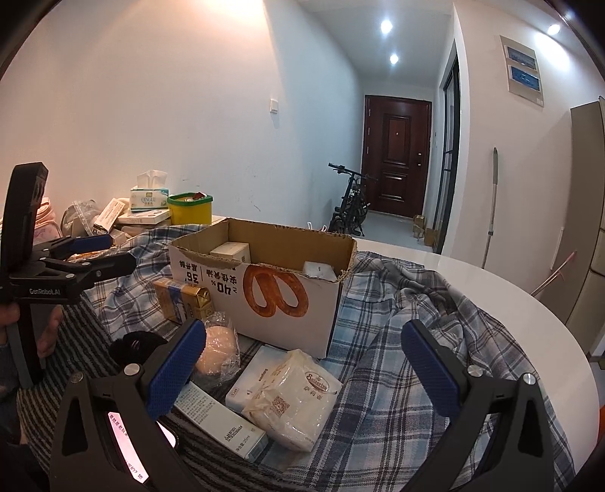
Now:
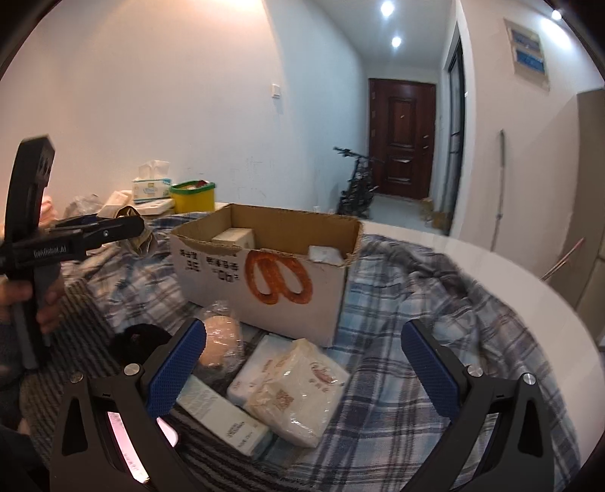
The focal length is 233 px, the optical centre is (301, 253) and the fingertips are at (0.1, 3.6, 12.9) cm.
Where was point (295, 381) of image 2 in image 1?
[291, 388]
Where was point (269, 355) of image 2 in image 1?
[265, 364]
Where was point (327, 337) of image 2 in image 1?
[321, 348]
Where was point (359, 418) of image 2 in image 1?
[352, 425]
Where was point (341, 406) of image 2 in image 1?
[334, 413]
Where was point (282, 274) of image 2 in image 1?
[279, 288]
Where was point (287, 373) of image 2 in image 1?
[283, 381]
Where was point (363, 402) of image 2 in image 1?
[355, 410]
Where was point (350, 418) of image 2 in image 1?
[343, 425]
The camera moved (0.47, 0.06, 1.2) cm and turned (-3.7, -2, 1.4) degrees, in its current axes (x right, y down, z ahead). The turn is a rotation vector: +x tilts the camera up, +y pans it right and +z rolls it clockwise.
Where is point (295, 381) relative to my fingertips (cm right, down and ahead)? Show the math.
In image 1: (291, 388)
Lens distortion: too large to triangulate
Depth ≈ 14.8 cm
Right of the camera ≈ -0.4 cm
Down from the camera ≈ 9.1 cm
From the fingertips = (right, down, depth) − fingertips = (-0.4, 9.1, 14.8) − (0.1, 3.6, 12.9) = (-0.5, 5.5, 1.9) cm
Between the fingers? no
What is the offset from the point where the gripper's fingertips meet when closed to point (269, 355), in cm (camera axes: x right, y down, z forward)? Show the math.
In image 1: (265, 364)
Lens distortion: small
Without the rotation = (265, 364) rotated by (3.7, 2, -1.4) degrees = (277, 346)
Shift in y = 346 − 355 = -9 px, too small to triangulate
Depth ≈ 19.0 cm
Right of the camera ≈ -2.8 cm
Down from the camera ≈ 9.0 cm
From the fingertips = (right, down, depth) − fingertips = (-2.8, 9.0, 19.0) − (0.1, 3.6, 12.9) = (-2.9, 5.4, 6.1) cm
Between the fingers? no
